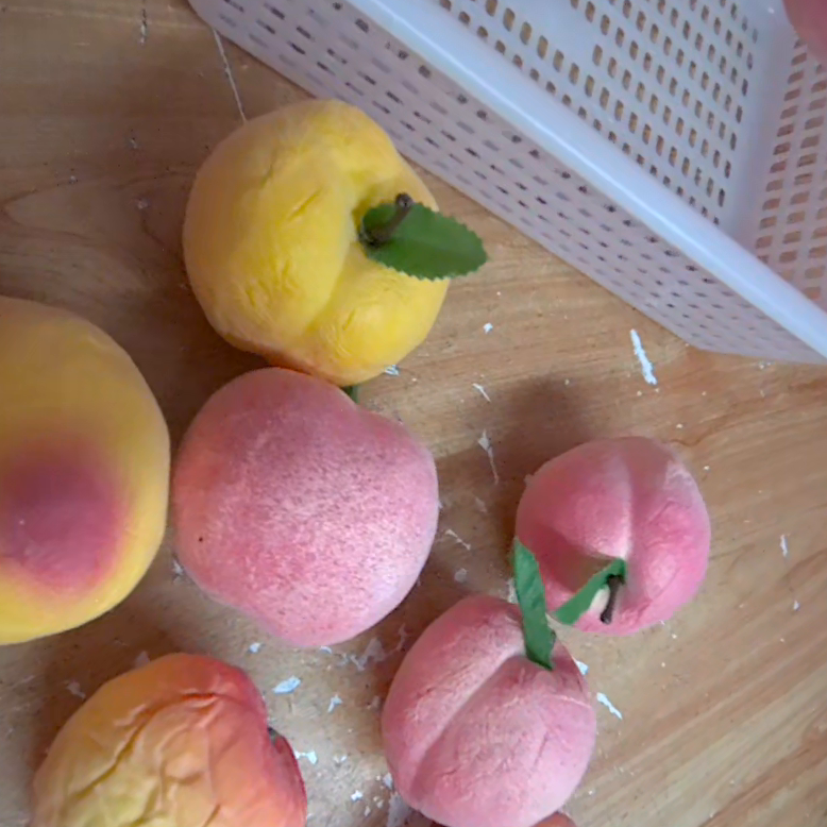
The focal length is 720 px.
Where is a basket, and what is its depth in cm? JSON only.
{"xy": [558, 36], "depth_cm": 31.6}
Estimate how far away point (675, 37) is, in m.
0.355
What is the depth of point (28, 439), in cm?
15.4
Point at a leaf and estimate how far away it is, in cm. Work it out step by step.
Location: (537, 635)
Opposite edges: (522, 543), (545, 669)
Apparent size = √((545 − 522)² + (669 − 543)²) = 128 px
True size ≈ 4.2 cm
Distance from the camera = focal length × true size ÷ apparent size = 720 × 4.2 ÷ 128 = 23.6 cm
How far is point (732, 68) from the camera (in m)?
0.378
